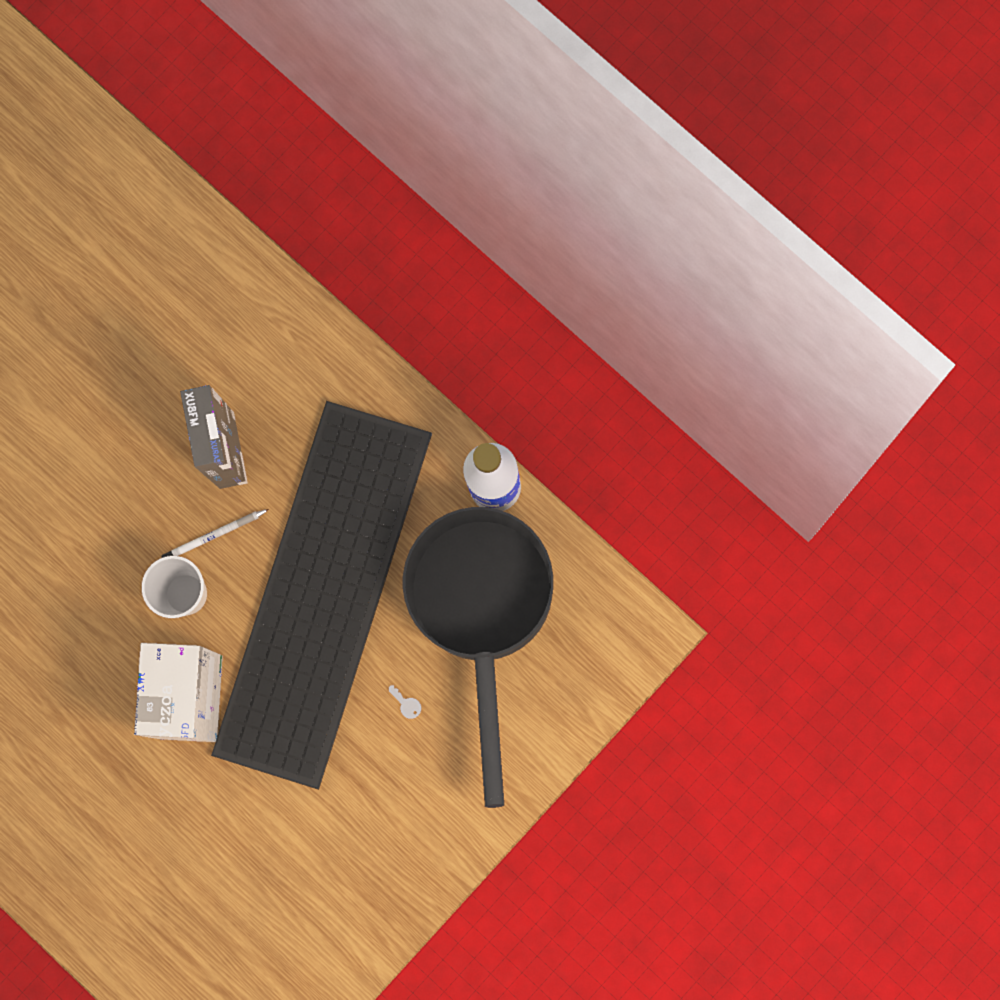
depth of the box at (178, 692)
[metres]
2.5
From this vantage point, how far off is the key at (406, 704), in metres?
2.7
What distance is the pen at (215, 534) from the camera at, in metres?
2.7
Which is nearer to us in this shot, the keyboard at (322, 595) or the point at (574, 55)?
point at (574, 55)
Compare the depth of the point at (264, 737) and the point at (513, 295). Which is farther?
point at (513, 295)
From the camera, how far is the point at (298, 697), in metres?
2.7
Range to the point at (651, 608), in metres?
2.7
The point at (525, 522) is how far from the camera, in metres?
2.7
